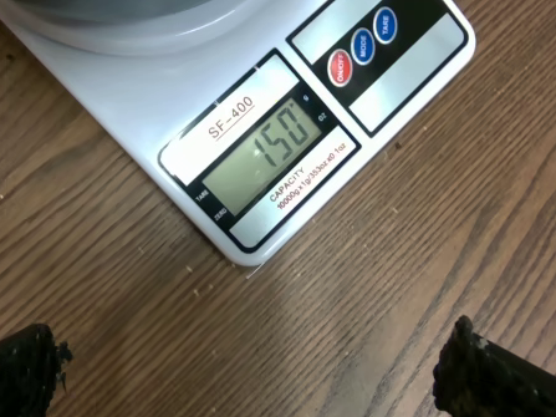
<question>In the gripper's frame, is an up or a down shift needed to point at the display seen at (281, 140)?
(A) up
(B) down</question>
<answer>A</answer>
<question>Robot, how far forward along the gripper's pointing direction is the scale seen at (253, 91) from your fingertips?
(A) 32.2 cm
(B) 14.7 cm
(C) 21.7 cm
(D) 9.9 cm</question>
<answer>D</answer>
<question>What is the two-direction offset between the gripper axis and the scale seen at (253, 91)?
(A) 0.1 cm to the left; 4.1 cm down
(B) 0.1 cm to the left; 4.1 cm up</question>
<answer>B</answer>
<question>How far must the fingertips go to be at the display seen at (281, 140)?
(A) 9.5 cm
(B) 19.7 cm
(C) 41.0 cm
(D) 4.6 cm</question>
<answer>A</answer>
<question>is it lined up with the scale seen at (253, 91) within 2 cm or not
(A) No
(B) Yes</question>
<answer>A</answer>
